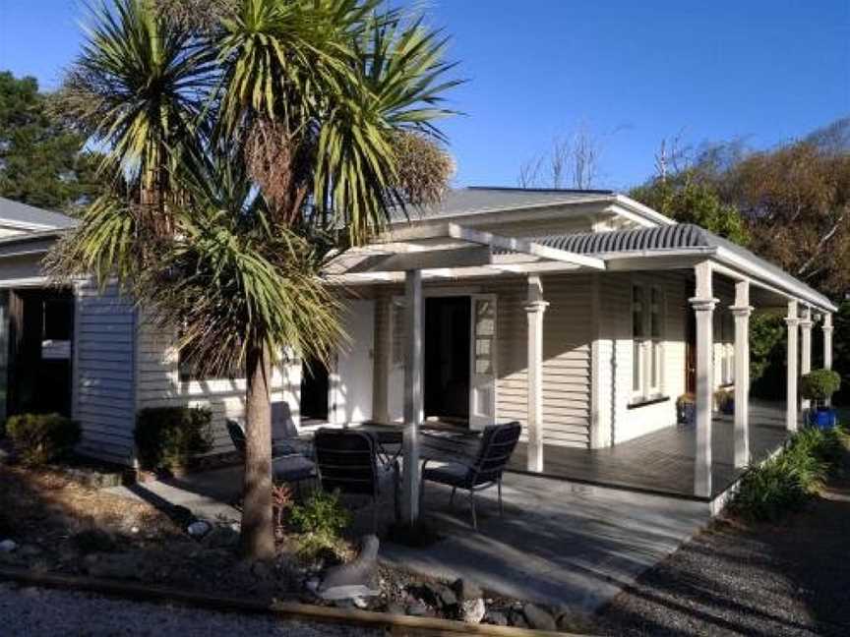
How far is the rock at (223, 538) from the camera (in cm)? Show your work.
Edges: (202, 539), (239, 539)
Real size: about 30.1 cm
Size in the image = 239 - 202 = 37 px
Focal length: about 750 px
Depth = focal length * real size / size in the image = 750 * 30.1 / 37 = 610.1 cm
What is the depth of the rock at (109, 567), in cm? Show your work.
Edges: (83, 564), (140, 567)
Real size: about 40.0 cm
Size in the image = sqrt((140 - 83)^2 + (567 - 564)^2) = 57 px
Depth = focal length * real size / size in the image = 750 * 40.0 / 57 = 526.3 cm
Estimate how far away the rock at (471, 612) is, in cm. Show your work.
Edges: (460, 610), (486, 610)
Real size: about 15.8 cm
Size in the image = 486 - 460 = 26 px
Depth = focal length * real size / size in the image = 750 * 15.8 / 26 = 455.8 cm
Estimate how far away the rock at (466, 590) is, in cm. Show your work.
Edges: (452, 589), (482, 589)
Real size: about 18.9 cm
Size in the image = 482 - 452 = 30 px
Depth = focal length * real size / size in the image = 750 * 18.9 / 30 = 472.5 cm
